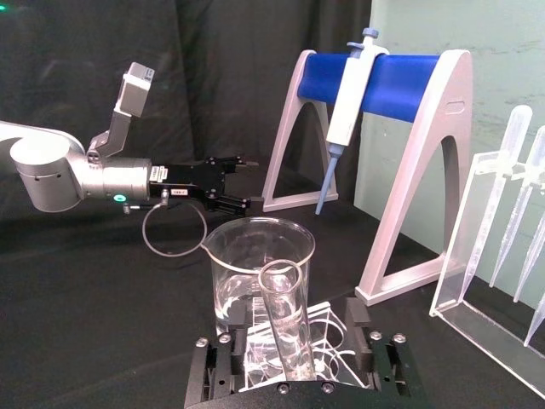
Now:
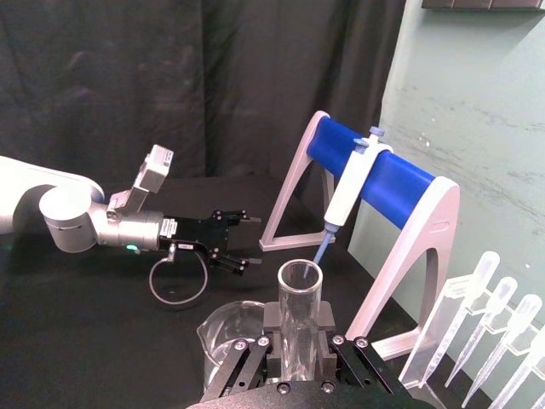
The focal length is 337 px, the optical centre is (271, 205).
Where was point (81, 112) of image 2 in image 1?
[57, 97]
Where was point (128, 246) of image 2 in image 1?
[115, 197]
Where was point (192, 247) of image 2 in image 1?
[187, 192]
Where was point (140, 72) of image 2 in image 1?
[115, 50]
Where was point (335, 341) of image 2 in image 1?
on the gripper
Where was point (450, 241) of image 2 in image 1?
[467, 127]
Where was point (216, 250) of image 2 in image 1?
[213, 190]
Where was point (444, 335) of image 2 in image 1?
[480, 227]
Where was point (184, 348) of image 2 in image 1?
[189, 299]
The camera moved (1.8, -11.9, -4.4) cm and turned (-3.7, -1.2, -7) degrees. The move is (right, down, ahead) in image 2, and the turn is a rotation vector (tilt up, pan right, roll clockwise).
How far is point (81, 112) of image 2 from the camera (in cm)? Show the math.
In image 1: (57, 97)
Lens distortion: small
Corrected for the turn = (57, 97) rotated by (3.7, 1.2, 7) degrees = (78, 49)
Parallax in y = 49 - 112 = -63 px
Pixels from centre = 49 - 205 = -156 px
Depth = (focal length * move down - pixels from centre * move ahead) / parallax = (337 * (-11.9) - (-156) * (-4.4)) / (-63) = (-4010.3 - 686.4) / (-63) = -4696.7 / (-63) = 74.6 cm
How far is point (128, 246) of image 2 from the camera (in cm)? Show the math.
In image 1: (115, 197)
Lens distortion: small
Corrected for the turn = (115, 197) rotated by (3.7, 1.2, 7) degrees = (126, 157)
Parallax in y = 157 - 246 = -89 px
Pixels from centre = 157 - 205 = -48 px
Depth = (focal length * move down - pixels from centre * move ahead) / parallax = (337 * (-11.9) - (-48) * (-4.4)) / (-89) = (-4010.3 - 211.2) / (-89) = -4221.5 / (-89) = 47.4 cm
